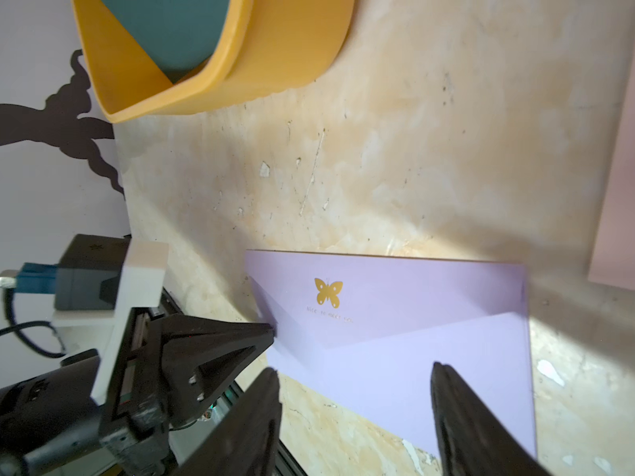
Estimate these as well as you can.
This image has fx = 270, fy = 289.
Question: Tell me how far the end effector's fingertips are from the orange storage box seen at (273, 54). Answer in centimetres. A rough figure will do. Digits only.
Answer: 12

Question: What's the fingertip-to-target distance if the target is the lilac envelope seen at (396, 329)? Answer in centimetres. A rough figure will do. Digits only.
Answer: 6

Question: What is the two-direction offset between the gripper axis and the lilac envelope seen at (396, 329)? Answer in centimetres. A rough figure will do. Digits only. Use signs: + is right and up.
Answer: (2, -3)

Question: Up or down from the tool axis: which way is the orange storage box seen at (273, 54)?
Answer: up

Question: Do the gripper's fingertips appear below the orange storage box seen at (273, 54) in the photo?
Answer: yes

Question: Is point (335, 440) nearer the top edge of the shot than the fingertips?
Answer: no

